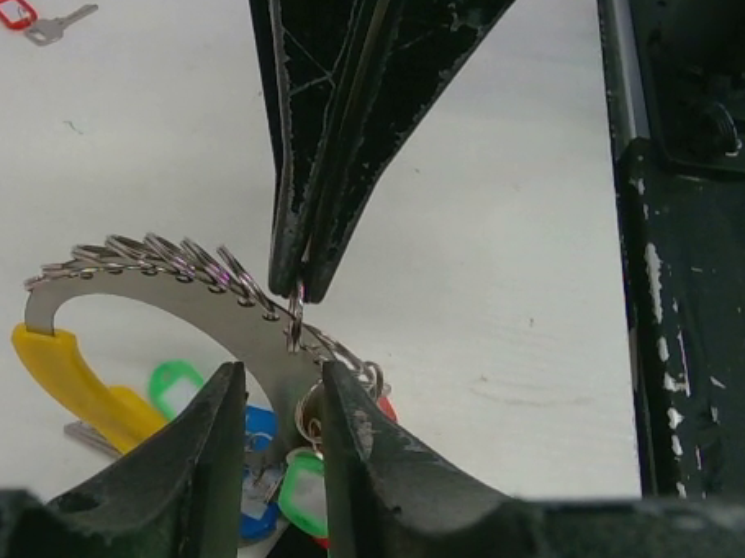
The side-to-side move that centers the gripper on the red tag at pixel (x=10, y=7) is 18.9 cm left.
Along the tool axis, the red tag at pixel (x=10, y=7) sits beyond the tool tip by 35.1 cm.
